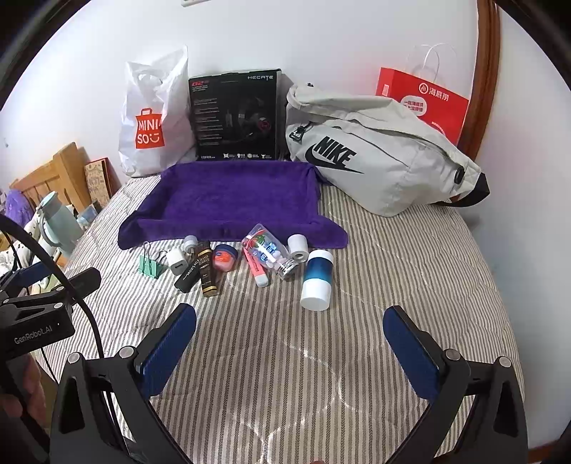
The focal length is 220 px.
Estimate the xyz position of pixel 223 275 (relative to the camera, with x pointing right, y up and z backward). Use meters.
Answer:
(-0.094, -0.047, -0.300)

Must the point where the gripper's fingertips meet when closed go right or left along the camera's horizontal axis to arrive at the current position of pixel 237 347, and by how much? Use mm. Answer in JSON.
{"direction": "left", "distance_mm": 62}

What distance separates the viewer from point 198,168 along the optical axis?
457mm

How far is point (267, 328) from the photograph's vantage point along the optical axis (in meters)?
0.25

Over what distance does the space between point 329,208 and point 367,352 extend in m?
0.27

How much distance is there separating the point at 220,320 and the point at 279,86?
1.566 feet

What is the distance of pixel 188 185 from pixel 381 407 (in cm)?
52.9

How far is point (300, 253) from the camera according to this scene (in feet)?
1.00

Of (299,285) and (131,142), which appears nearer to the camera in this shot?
(299,285)

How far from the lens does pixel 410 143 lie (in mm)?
295

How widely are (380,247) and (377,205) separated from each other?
0.09 meters

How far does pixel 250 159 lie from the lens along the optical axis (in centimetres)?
52.3

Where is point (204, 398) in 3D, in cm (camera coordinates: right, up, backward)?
(-9.4, -17.2, -18.4)

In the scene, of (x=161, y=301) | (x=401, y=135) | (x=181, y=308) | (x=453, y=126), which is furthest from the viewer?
(x=453, y=126)

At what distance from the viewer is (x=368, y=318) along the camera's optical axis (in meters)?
0.26

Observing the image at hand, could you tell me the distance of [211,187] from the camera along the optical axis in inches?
17.34

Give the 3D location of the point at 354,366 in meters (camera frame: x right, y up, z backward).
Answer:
(0.075, -0.142, -0.217)

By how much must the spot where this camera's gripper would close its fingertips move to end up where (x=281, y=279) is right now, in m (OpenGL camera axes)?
(-0.012, -0.012, -0.157)

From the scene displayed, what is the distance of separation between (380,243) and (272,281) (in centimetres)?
19.2

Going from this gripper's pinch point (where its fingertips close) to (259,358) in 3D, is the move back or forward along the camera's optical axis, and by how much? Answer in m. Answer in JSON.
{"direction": "forward", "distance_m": 0.093}

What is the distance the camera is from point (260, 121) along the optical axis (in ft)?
1.48

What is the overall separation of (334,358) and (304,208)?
0.26 meters

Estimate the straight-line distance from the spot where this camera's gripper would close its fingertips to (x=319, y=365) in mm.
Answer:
140

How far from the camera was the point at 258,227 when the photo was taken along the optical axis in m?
0.30

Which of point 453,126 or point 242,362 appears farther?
point 453,126

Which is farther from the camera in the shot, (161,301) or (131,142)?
(131,142)

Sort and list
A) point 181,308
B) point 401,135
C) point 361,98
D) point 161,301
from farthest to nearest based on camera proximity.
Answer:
point 361,98, point 401,135, point 161,301, point 181,308
